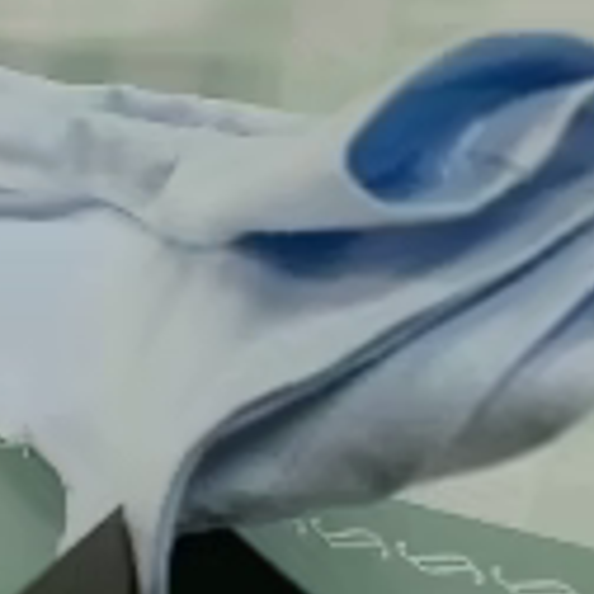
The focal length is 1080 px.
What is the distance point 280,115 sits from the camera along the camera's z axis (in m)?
0.412

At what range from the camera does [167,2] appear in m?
0.431

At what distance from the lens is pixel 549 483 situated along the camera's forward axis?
37.7cm

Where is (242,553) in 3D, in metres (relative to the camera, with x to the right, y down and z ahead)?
(-0.008, 0.039, 0.164)

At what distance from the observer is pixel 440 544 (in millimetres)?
397

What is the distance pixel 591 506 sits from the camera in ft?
1.217

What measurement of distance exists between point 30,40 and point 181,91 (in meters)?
0.081

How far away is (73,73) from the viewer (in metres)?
0.452

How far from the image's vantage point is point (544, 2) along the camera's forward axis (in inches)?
14.63

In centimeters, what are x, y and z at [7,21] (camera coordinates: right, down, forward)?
(-12.7, -12.1, 46.5)

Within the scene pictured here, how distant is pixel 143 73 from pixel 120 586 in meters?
0.317

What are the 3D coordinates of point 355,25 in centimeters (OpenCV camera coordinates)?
(2.1, -9.8, 39.8)

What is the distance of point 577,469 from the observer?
37.2 cm

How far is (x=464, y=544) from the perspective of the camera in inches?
15.47
